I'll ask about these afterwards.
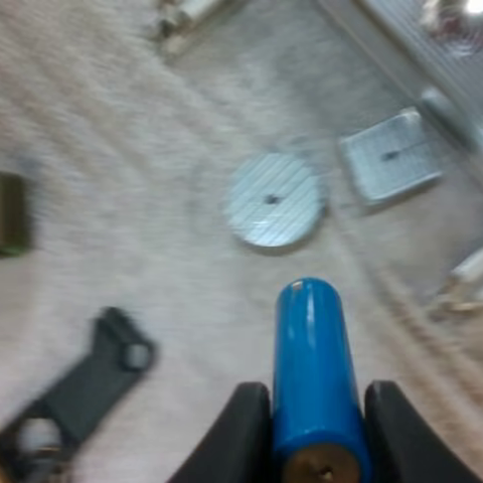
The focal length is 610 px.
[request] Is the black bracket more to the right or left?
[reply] Left
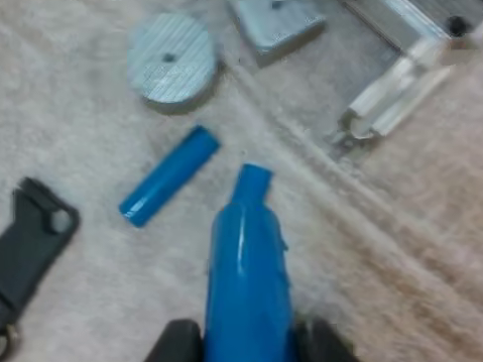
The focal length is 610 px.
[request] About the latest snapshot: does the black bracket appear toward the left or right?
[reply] Left
